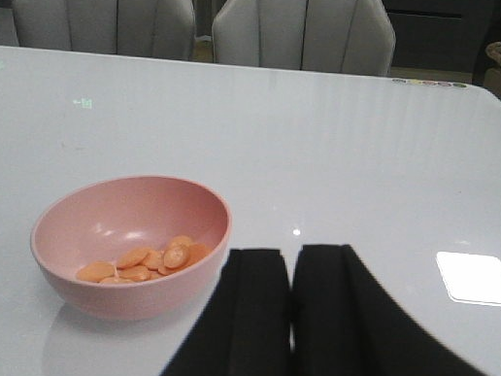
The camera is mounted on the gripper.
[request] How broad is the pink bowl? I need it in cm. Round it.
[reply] 12 centimeters
